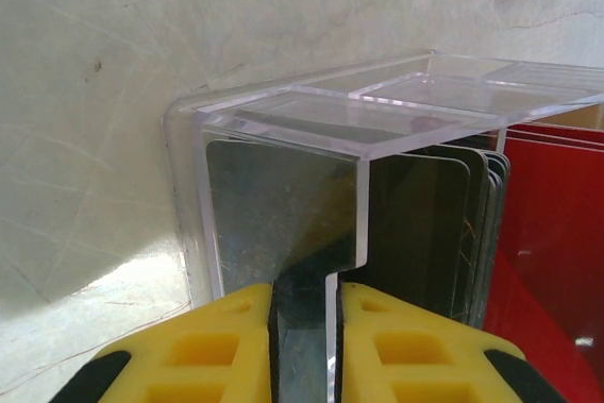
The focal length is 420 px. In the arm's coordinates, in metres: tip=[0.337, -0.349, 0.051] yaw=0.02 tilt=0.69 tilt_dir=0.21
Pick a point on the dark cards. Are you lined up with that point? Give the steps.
Dark cards: pixel (425, 212)
Spot straight below the gripper: (305, 307)
Offset right in the image ≈ 0.015 m
Offset up in the image ≈ 0.026 m
Image right, in the arm's axes = (cos(yaw), sin(yaw)) = (cos(0.02), sin(0.02)) = (1.000, 0.020)
Image up, in the arm's axes = (-sin(yaw), cos(yaw)) = (-0.020, 1.000)
Move = offset right · image right + offset up · image up = 0.015 · (1.000, 0.020) + 0.026 · (-0.020, 1.000) = (0.014, 0.026) m
New position = tip + move = (0.337, -0.349) + (0.014, 0.026) = (0.351, -0.323) m
Length of the move = √(0.014² + 0.026²) = 0.030 m
Lined up (within 0.02 m)? 0.030 ≥ 0.02, so no
